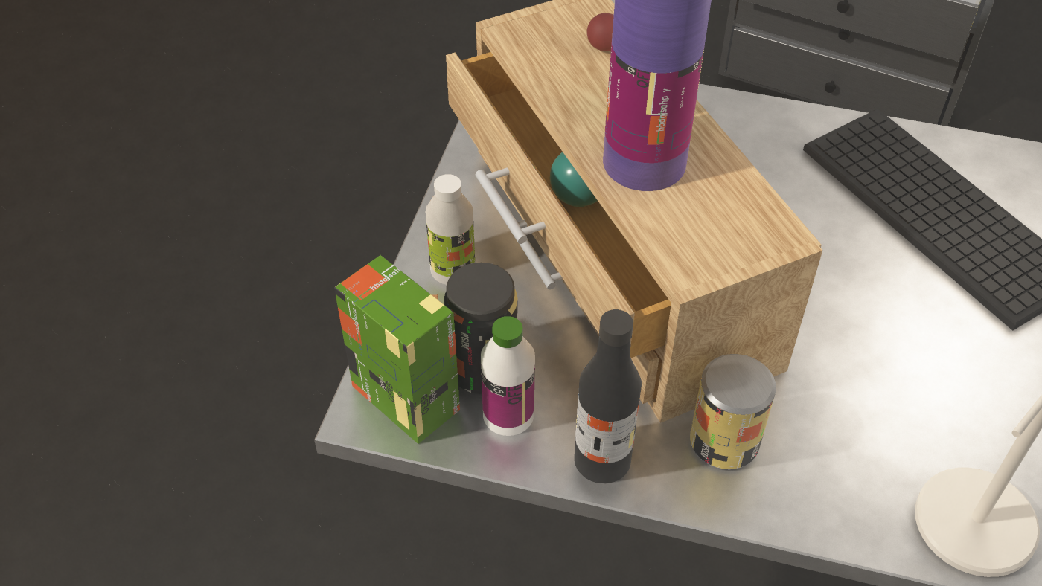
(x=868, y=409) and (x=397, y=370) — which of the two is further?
(x=868, y=409)

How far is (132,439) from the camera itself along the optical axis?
2.37 m

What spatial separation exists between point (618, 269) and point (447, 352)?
0.699 feet

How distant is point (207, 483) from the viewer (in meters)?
2.31

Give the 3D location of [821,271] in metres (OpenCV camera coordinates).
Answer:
(0.359, -0.026, 1.415)

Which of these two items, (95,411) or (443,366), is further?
(95,411)

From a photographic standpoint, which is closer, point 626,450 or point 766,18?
point 626,450

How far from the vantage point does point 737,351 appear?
48.70 inches

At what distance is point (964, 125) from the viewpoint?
2981mm

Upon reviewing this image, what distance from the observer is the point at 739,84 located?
308.1 cm

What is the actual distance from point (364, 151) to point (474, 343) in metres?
1.77

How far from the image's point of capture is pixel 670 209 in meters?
1.20

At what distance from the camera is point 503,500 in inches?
89.98

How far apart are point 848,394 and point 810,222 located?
0.852 feet

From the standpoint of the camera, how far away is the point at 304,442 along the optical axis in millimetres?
2371

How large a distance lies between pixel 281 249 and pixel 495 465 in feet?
5.18

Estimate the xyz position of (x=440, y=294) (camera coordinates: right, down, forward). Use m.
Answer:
(-0.094, 0.001, 1.391)
